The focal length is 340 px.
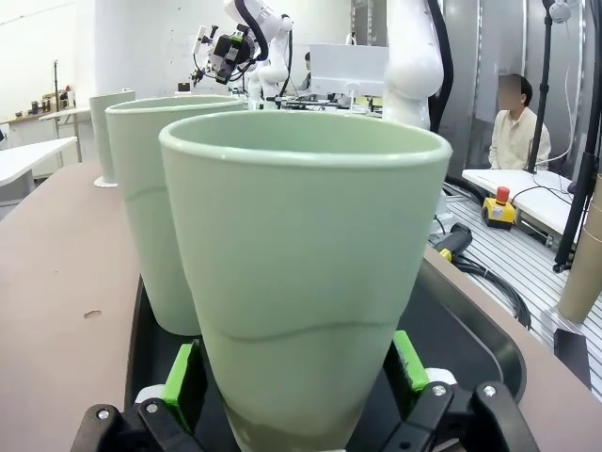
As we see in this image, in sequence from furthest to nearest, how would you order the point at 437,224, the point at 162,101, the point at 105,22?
the point at 105,22
the point at 437,224
the point at 162,101

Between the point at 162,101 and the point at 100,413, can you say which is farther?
the point at 162,101

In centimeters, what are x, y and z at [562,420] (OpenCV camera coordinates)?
(17.6, 12.8, 15.5)

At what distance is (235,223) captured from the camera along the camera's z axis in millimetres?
69

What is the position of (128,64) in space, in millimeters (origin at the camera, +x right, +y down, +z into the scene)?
(-2367, -2264, 3843)

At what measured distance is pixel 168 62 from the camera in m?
4.153

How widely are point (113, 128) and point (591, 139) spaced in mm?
612

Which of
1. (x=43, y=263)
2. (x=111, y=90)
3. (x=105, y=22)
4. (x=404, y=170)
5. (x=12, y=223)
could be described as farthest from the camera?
(x=111, y=90)

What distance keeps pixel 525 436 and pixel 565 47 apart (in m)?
3.072

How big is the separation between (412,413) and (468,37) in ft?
13.184

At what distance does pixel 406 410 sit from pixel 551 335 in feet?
1.673

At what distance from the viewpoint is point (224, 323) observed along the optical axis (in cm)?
8.7

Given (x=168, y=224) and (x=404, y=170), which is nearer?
(x=404, y=170)

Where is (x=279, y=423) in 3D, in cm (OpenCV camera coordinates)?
(-0.7, 6.0, 9.5)

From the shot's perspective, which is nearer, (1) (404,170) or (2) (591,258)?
(1) (404,170)

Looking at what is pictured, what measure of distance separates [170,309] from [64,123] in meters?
3.871

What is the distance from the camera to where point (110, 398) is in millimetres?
172

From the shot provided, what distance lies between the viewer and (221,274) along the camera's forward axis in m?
0.079

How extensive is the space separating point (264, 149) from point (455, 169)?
4059 mm

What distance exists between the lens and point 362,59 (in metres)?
2.107

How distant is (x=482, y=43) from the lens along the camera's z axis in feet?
9.207

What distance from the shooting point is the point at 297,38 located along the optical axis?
4713 mm

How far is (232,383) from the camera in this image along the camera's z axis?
0.308ft
